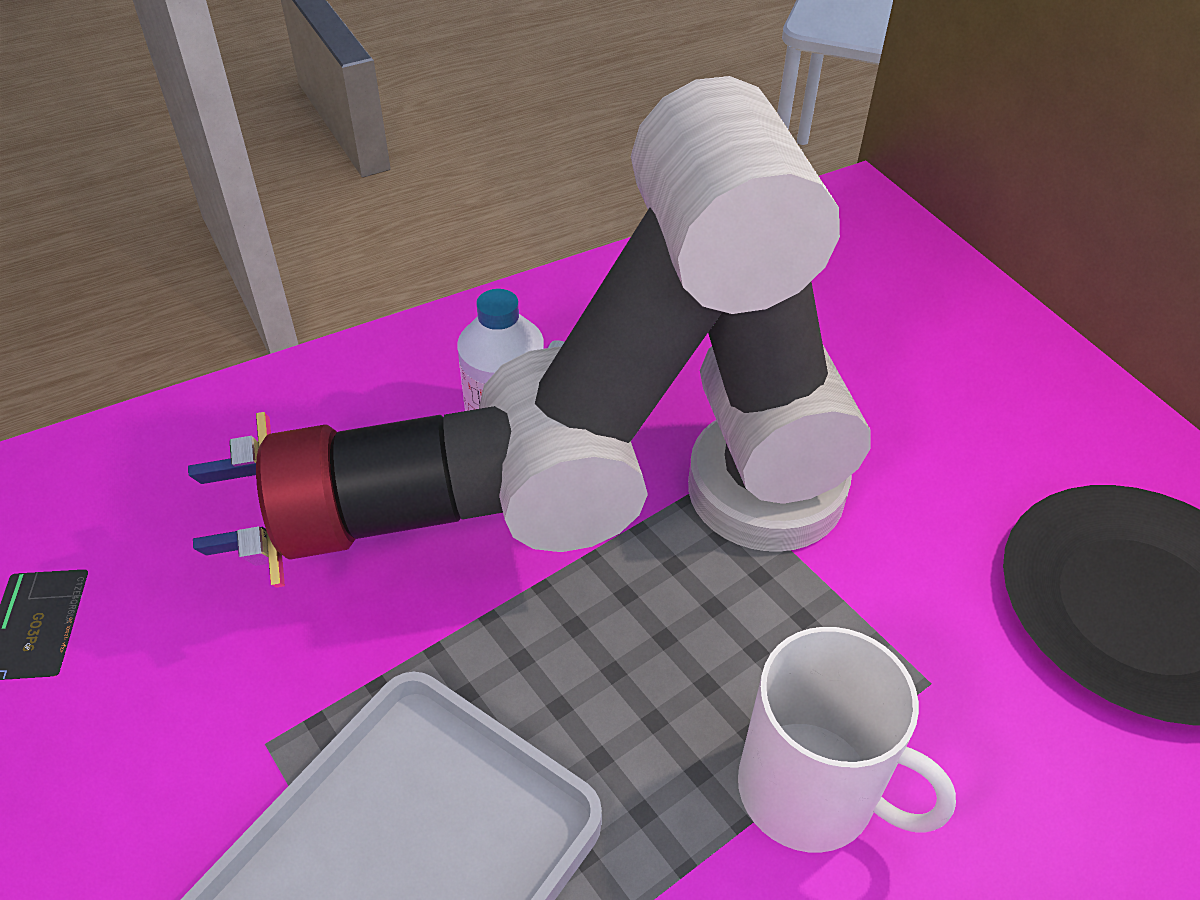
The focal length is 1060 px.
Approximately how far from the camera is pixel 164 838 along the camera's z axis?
2.076 ft

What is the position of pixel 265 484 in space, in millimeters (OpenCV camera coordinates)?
(-203, 21, 646)

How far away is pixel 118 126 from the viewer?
2.600 m

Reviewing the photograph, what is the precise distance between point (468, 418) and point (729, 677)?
0.799 feet

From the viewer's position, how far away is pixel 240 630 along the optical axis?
2.392ft

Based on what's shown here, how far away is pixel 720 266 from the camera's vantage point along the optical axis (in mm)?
570

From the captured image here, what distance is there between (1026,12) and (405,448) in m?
0.628

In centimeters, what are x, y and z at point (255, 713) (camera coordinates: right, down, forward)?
(-22.2, 17.0, 68.8)

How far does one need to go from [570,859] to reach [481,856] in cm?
5.6

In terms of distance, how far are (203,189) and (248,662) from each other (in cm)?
159.7

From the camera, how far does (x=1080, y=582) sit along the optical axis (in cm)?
75.9

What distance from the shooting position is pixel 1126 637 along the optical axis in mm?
729

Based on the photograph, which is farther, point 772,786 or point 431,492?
point 431,492

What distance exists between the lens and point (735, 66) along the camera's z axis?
9.283 ft

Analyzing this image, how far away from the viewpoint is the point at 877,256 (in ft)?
3.319

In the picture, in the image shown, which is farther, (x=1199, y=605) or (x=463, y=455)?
(x=1199, y=605)
